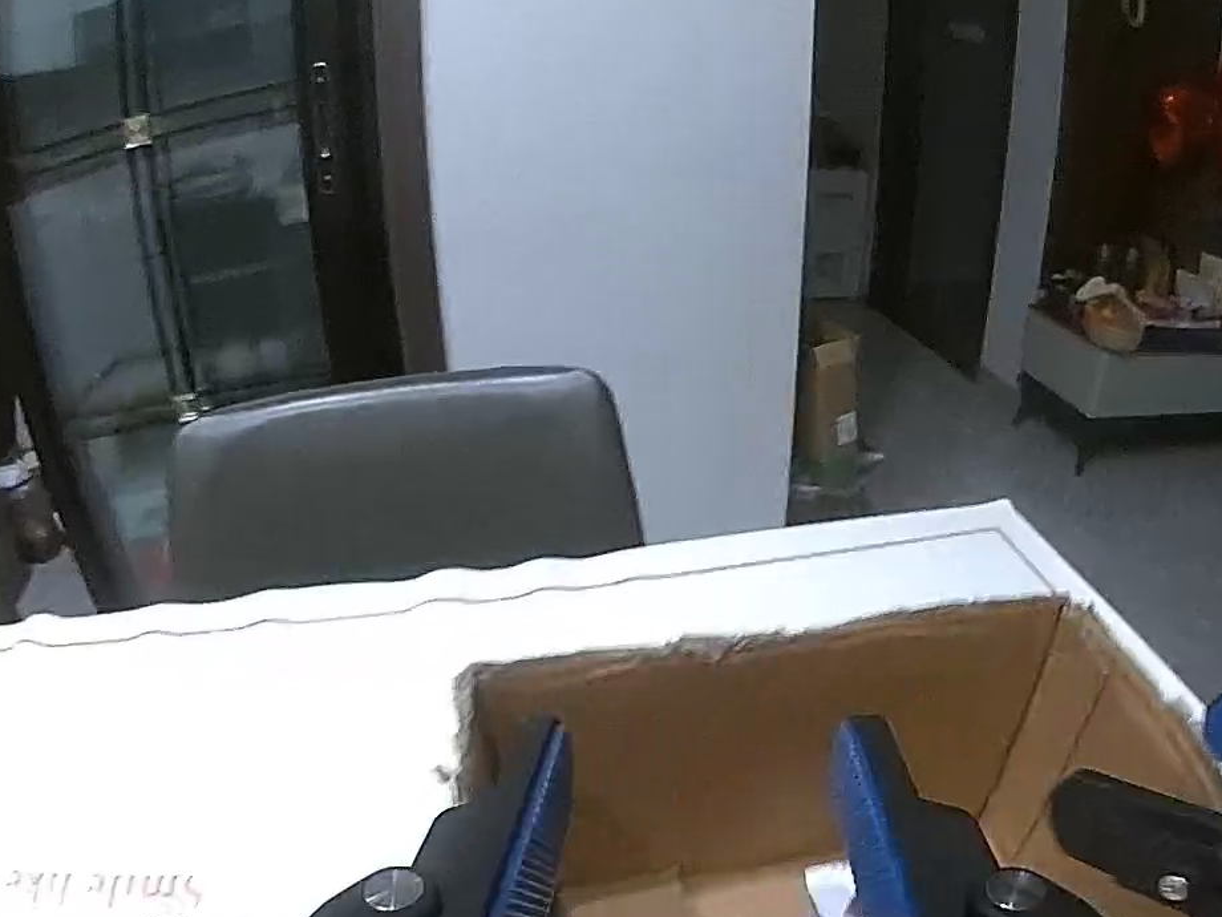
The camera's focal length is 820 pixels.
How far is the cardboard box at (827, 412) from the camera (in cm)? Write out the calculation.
Actual size ≈ 32.2 cm
Edges: (827, 319), (827, 485)
Size in the image = 485 - 319 = 166 px
Depth = focal length * actual size / size in the image = 820 * 32.2 / 166 = 159.1 cm
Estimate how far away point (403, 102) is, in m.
1.014
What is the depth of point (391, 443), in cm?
57.9
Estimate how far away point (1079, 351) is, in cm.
211.7
